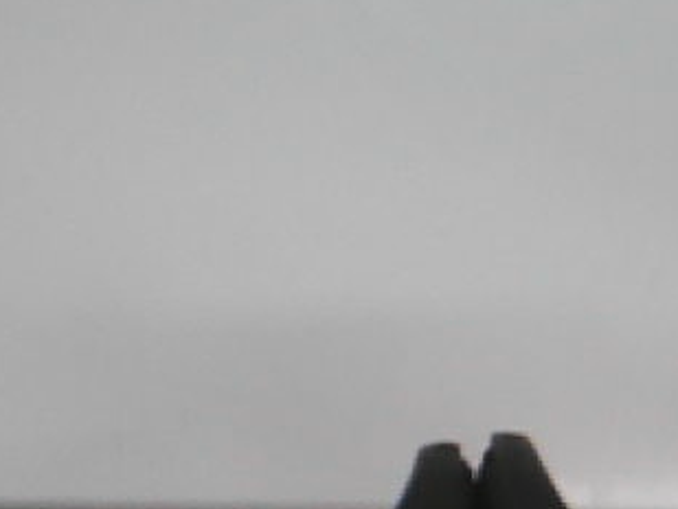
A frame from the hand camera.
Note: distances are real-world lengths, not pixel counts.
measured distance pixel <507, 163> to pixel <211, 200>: 6.4 centimeters.
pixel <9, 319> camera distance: 23.2 centimeters.
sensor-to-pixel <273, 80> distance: 23.8 centimeters.
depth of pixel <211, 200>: 23.4 centimeters.
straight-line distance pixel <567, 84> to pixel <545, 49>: 0.9 centimeters.
